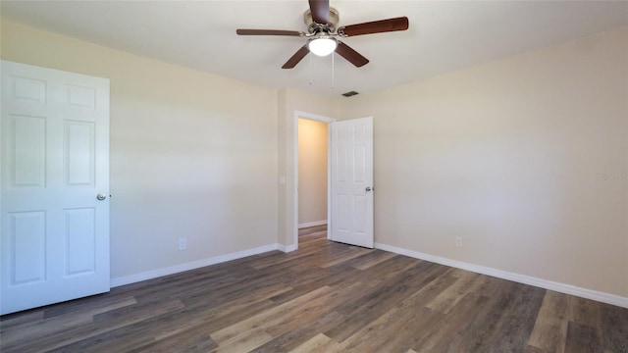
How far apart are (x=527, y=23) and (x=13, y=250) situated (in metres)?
4.70

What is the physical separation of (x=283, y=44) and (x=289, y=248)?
8.97ft

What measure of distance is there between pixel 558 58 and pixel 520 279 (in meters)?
2.30

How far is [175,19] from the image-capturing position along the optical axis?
2.29 meters

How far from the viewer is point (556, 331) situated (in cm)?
205

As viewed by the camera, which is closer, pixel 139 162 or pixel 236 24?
pixel 236 24

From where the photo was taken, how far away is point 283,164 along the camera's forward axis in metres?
4.13

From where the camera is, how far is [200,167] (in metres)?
3.43

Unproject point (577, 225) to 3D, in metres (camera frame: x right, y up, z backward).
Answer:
(2.52, -0.46, -2.63)

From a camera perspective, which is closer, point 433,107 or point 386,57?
point 386,57

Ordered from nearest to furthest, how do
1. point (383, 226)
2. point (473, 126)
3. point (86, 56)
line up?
point (86, 56) → point (473, 126) → point (383, 226)

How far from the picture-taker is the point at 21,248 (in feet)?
7.57

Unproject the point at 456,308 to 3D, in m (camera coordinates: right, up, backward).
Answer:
(1.24, -1.15, -2.39)

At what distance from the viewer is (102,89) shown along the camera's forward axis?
264 centimetres

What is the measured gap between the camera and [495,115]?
312cm

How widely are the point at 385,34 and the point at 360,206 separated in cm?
252

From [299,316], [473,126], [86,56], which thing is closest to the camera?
[299,316]

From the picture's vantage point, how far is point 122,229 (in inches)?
113

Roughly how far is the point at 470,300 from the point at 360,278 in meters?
1.06

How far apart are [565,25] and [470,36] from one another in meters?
0.73

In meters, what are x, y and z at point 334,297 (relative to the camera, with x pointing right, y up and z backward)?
(0.19, -1.14, -2.59)

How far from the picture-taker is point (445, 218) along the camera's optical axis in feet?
11.6
